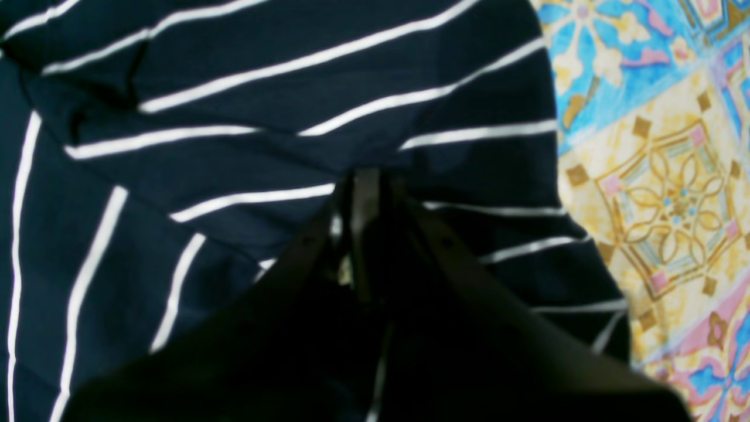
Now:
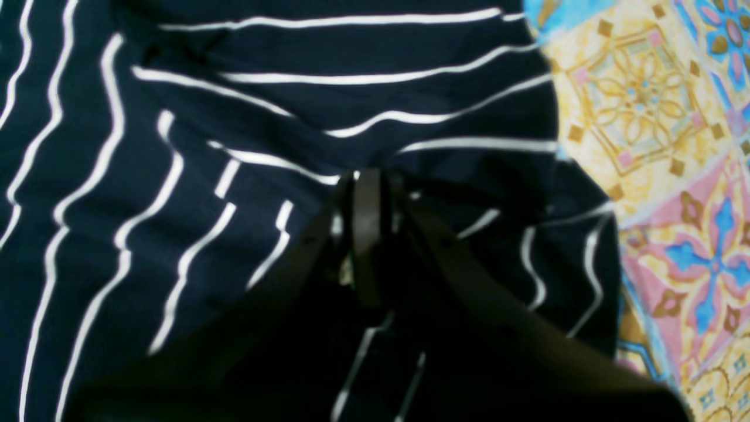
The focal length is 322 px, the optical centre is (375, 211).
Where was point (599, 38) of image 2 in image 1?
[634, 140]
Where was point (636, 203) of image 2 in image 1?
[667, 330]
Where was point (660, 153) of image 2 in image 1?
[695, 271]
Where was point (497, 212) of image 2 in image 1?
hidden
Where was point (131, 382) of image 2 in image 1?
on the gripper
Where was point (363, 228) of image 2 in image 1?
moved
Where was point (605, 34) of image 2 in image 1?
[641, 134]
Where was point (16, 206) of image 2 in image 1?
out of view
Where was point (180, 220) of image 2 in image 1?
hidden
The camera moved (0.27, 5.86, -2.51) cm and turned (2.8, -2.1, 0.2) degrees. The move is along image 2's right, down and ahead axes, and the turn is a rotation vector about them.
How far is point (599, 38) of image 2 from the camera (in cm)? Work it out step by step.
In image 1: (634, 140)
Lens distortion: small
With the camera's turn undone = (634, 140) rotated by (-2.8, 2.1, -0.2) degrees = (651, 153)
Disparity in y = 153 - 38 = 115 px
Pixels from centre = 153 - 211 = -58 px
Depth = (focal length * move down - pixels from centre * move ahead) / disparity = (322 * 5.86 - (-58) * (-2.51)) / 115 = (1886.92 - 145.58) / 115 = 1741.34 / 115 = 15.1 cm
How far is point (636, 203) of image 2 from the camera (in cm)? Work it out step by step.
In image 1: (667, 330)
Lens distortion: small
With the camera's turn undone = (667, 330) rotated by (-2.8, 2.1, -0.2) degrees = (696, 352)
Disparity in y = 352 - 203 = 149 px
Pixels from centre = 352 - 211 = 141 px
Depth = (focal length * move down - pixels from centre * move ahead) / disparity = (322 * 5.86 - 141 * (-2.51)) / 149 = (1886.92 - (-353.91)) / 149 = 2240.83 / 149 = 15.0 cm
